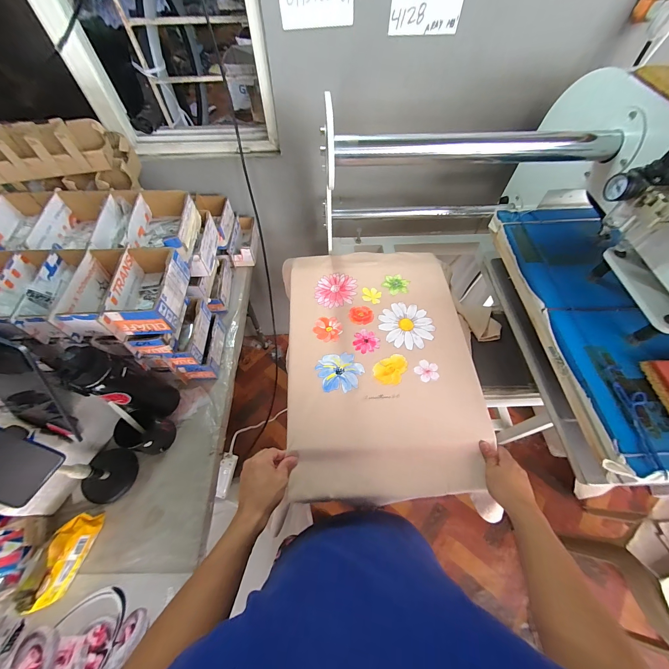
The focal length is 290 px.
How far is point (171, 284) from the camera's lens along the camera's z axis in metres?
0.534

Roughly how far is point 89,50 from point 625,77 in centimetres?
112.6

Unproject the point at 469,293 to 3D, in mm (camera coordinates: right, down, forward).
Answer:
(644, -197, 1375)

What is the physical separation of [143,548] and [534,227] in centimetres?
111.2

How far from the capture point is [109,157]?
666 millimetres

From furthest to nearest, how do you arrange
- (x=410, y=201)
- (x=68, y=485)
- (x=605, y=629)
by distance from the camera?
(x=410, y=201) → (x=68, y=485) → (x=605, y=629)

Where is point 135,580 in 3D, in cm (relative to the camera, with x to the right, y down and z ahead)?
(-38.1, 47.1, 55.2)

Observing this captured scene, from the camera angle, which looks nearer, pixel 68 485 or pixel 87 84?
pixel 68 485

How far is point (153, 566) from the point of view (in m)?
0.556

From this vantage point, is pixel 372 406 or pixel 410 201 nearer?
pixel 372 406

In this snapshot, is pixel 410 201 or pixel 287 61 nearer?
pixel 287 61

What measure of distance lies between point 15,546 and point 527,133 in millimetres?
1349

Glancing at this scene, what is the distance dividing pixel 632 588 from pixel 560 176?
3.937 feet

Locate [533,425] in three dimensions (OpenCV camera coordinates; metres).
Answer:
(0.831, 0.382, 1.201)

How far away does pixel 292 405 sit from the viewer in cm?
58.9

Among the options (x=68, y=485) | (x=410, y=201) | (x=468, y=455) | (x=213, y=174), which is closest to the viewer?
(x=468, y=455)

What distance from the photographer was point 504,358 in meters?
0.753

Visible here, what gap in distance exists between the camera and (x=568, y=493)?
135.5 cm

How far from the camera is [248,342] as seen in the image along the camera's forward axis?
66.84 inches

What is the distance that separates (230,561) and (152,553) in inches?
11.97

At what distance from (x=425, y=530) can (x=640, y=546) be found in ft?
2.264

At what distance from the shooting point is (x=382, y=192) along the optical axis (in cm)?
100.9

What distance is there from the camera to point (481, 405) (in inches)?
23.11
